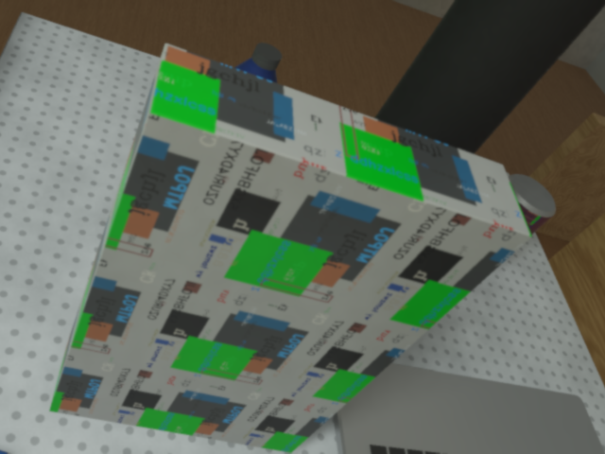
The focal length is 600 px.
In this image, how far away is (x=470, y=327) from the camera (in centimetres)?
69.8

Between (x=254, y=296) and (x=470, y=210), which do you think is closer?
(x=470, y=210)

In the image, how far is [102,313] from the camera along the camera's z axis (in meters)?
0.342

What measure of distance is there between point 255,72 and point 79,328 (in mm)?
375

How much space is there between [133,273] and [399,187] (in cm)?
14.6

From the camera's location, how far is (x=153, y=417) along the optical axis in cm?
44.2

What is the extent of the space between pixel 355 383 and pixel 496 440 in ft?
0.827

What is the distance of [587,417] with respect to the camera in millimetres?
668

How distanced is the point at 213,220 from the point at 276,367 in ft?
0.472

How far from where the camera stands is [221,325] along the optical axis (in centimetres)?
35.6

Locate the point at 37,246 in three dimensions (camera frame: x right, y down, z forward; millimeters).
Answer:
(-233, 17, 514)

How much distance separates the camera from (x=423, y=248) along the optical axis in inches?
12.23

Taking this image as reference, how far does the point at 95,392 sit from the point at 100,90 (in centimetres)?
39.6

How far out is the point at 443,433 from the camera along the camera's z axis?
1.857ft

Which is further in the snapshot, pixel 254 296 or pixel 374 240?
pixel 254 296

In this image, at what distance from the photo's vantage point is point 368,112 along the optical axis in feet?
9.025

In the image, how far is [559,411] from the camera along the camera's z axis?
654 mm

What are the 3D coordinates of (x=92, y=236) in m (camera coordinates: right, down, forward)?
(-0.195, 0.009, 0.546)

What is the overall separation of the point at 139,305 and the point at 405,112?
19.8cm

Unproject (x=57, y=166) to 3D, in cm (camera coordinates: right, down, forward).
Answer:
(-24.3, -6.0, 58.1)
